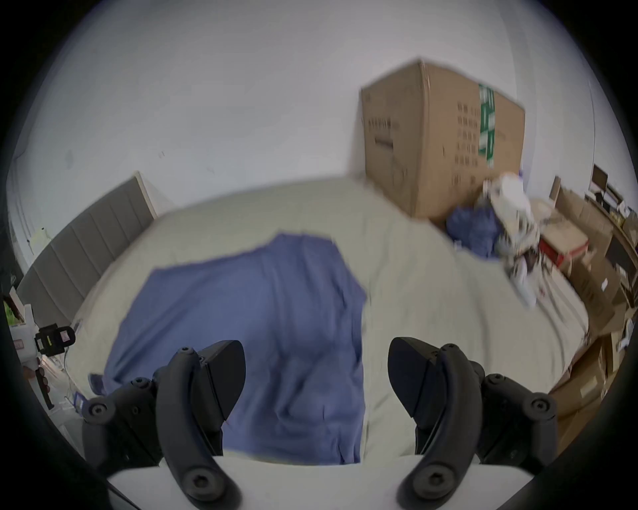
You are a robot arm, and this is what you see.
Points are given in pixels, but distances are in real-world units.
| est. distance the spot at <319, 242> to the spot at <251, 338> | 281 mm |
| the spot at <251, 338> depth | 308 mm |
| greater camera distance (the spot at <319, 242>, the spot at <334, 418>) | the spot at <319, 242> |
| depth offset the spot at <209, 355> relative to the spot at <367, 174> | -947 mm |
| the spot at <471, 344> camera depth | 241 mm |
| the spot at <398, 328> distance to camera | 298 mm |
